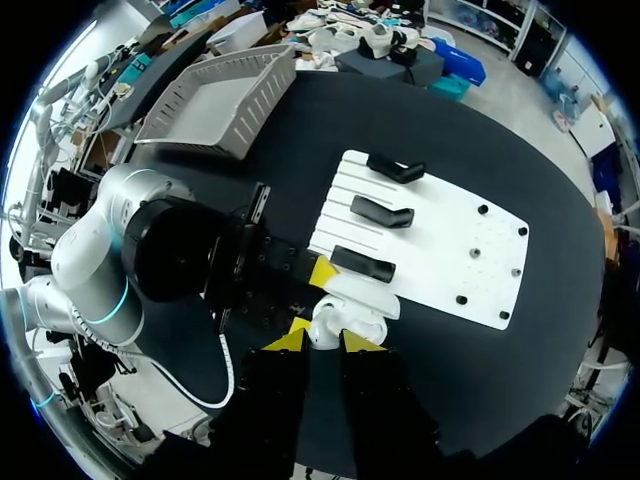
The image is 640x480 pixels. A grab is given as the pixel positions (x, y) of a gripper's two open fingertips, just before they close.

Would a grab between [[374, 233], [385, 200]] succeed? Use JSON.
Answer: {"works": true}

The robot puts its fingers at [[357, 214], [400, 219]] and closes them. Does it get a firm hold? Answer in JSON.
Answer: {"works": false, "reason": "too_narrow"}

